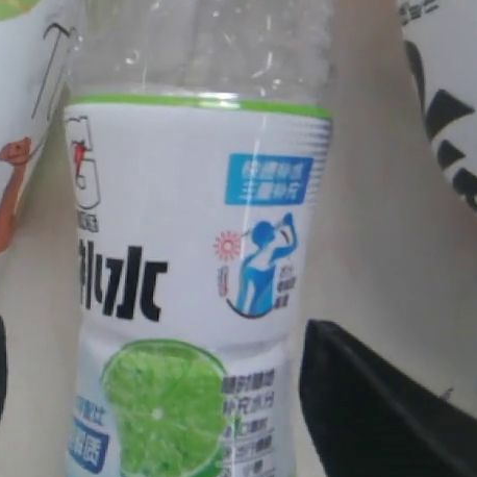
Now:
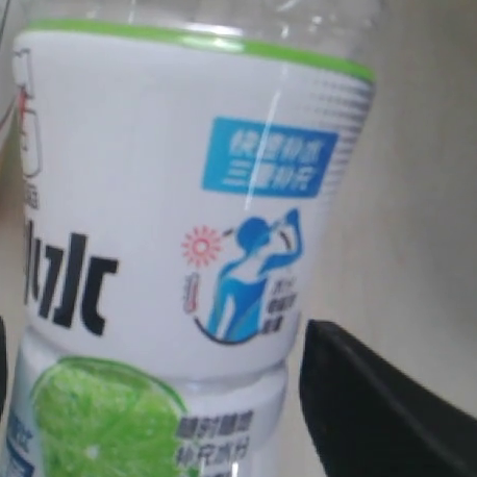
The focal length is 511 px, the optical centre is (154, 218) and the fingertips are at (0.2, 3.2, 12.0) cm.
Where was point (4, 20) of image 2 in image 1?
[46, 77]
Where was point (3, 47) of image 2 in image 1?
[44, 95]
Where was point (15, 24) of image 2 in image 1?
[53, 79]
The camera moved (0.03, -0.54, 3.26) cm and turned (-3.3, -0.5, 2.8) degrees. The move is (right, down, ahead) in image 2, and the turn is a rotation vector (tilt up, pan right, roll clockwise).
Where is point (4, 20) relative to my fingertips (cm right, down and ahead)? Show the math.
Same point in image 1: (46, 77)
Lens distortion: small
Without the rotation = (46, 77) rotated by (3.3, 0.5, -2.8) degrees = (41, 51)
Parallax in x = 41 - 4 = 37 px
Pixels from centre = 41 - 154 = -113 px
Depth = (focal length * move right - pixels from centre * move ahead) / parallax = (511 * 0.03 - (-113) * 3.26) / 37 = (15.33 - (-368.38)) / 37 = 383.71 / 37 = 10.4 cm
Right of the camera = (x - centre x) * depth / focal length = (4 - 154) * 10.4 / 511 = -3.1 cm
Down from the camera = (y - centre y) * depth / focal length = (20 - 218) * 10.4 / 511 = -4.0 cm
Offset = (right, down, depth) - fingertips = (-3.1, -4.0, 10.4) - (0.2, 3.2, 12.0) = (-3.3, -7.2, -1.6) cm
Between the fingers? no
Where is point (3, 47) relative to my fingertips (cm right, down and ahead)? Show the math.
Same point in image 1: (44, 95)
Lens distortion: small
Without the rotation = (44, 95) rotated by (3.3, 0.5, -2.8) degrees = (40, 69)
Parallax in x = 40 - 3 = 37 px
Pixels from centre = 40 - 154 = -114 px
Depth = (focal length * move right - pixels from centre * move ahead) / parallax = (511 * 0.03 - (-114) * 3.26) / 37 = (15.33 - (-371.64)) / 37 = 386.97 / 37 = 10.5 cm
Right of the camera = (x - centre x) * depth / focal length = (3 - 154) * 10.5 / 511 = -3.1 cm
Down from the camera = (y - centre y) * depth / focal length = (47 - 218) * 10.5 / 511 = -3.5 cm
Offset = (right, down, depth) - fingertips = (-3.1, -3.5, 10.5) - (0.2, 3.2, 12.0) = (-3.3, -6.7, -1.5) cm
Between the fingers? no
